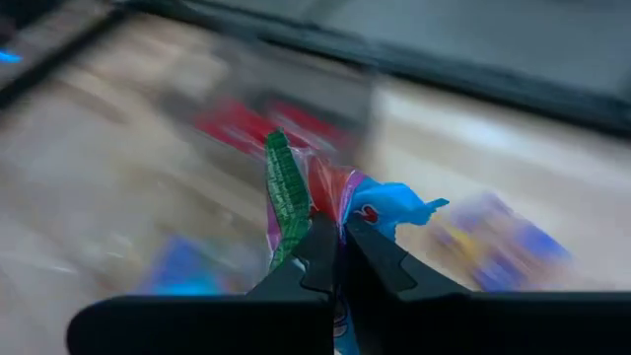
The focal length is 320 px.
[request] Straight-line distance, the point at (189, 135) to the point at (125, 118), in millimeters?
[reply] 112 millimeters
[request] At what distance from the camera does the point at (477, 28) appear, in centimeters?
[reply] 39.7 centimeters
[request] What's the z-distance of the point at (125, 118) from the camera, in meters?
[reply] 0.419 meters
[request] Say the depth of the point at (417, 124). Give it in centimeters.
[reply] 33.3 centimeters
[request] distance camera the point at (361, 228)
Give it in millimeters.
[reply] 92 millimeters
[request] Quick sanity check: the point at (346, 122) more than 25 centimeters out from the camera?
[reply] yes
